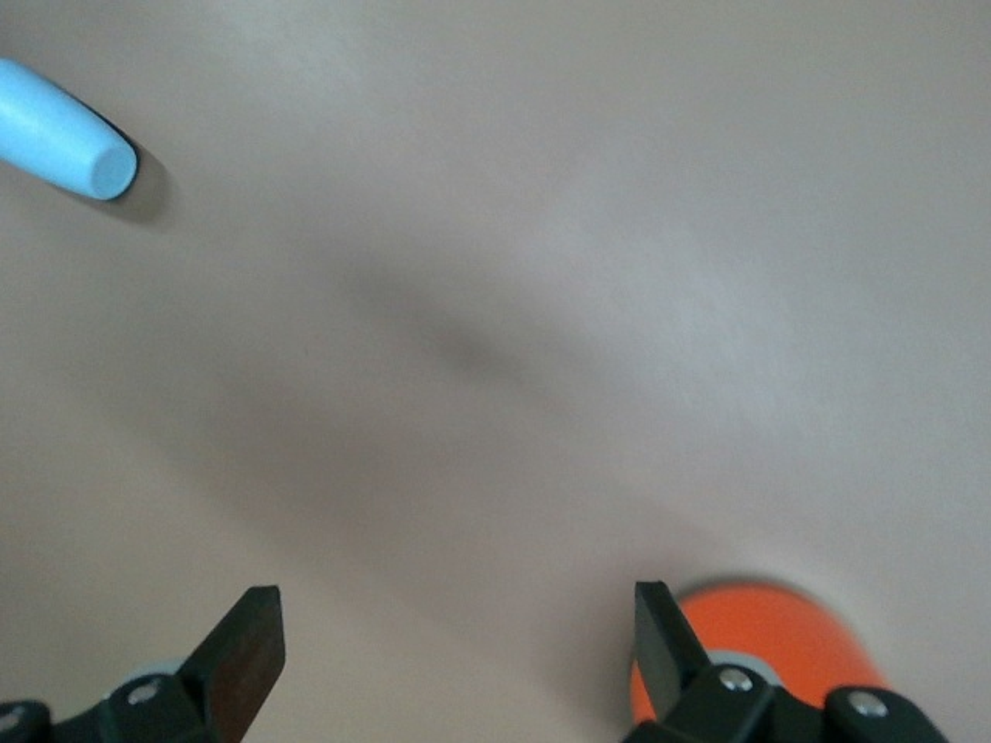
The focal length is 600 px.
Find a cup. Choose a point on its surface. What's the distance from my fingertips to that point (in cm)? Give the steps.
Where the fingertips would meet: at (459, 592), depth ≈ 16.4 cm
Cup: at (61, 149), depth ≈ 47.5 cm
Ahead = object depth − fingertip depth = 47.5 − 16.4 = 31.1 cm
Right of the fingertips ≈ -34.0 cm
Down from the fingertips ≈ -24.0 cm
Distance = √(ahead² + right² + down²) = √(31.1² + (-34.0)² + (-24.0)²) = 52.0 cm
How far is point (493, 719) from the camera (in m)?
0.519
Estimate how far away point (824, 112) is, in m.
0.413
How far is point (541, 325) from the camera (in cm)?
47.1
